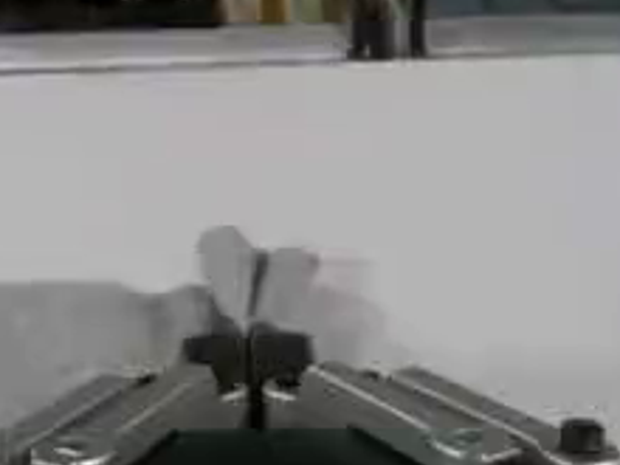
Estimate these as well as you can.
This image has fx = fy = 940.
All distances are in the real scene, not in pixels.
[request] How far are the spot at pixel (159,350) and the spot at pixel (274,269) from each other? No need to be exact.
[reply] ~4 cm
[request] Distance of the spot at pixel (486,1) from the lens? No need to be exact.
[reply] ~110 cm
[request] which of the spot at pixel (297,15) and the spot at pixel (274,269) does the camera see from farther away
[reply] the spot at pixel (297,15)
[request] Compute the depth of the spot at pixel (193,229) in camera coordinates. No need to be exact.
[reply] ~26 cm
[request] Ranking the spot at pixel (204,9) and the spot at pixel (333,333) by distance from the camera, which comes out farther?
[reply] the spot at pixel (204,9)
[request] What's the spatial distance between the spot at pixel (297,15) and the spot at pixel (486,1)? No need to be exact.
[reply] ~22 cm
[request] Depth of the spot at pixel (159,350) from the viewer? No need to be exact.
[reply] ~22 cm
